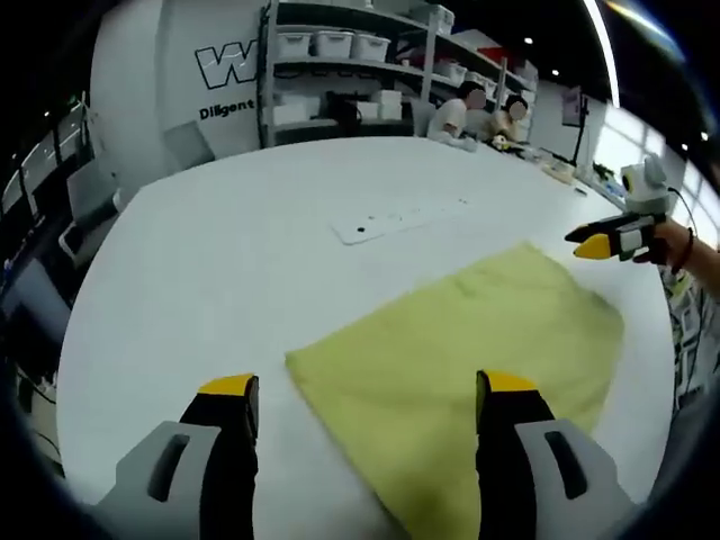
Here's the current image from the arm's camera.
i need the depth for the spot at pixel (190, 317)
Looking through the camera, the spot at pixel (190, 317) is about 182 millimeters away.
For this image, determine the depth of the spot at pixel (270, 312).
The photo places the spot at pixel (270, 312) at a depth of 199 millimeters.
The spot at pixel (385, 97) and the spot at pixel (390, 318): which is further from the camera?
Seen from the camera, of the spot at pixel (385, 97) and the spot at pixel (390, 318) the further one is the spot at pixel (385, 97).
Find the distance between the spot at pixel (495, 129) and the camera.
The spot at pixel (495, 129) appears at a camera distance of 1675 millimeters.
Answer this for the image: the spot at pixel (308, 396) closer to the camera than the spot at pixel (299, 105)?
yes
